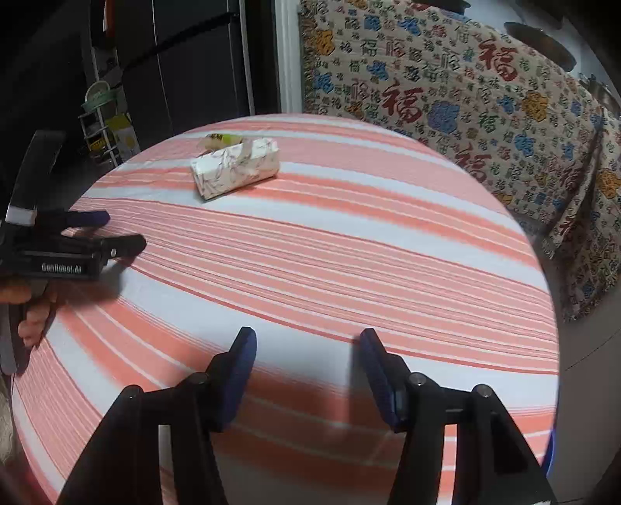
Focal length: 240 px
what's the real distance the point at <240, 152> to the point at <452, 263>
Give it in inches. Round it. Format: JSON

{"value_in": 8}

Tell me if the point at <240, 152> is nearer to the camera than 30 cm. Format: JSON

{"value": true}

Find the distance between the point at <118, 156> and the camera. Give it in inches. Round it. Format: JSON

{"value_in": 51}

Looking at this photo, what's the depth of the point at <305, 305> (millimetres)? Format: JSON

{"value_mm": 151}

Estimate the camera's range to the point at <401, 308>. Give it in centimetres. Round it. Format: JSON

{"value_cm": 15}

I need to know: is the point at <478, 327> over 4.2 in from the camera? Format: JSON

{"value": true}

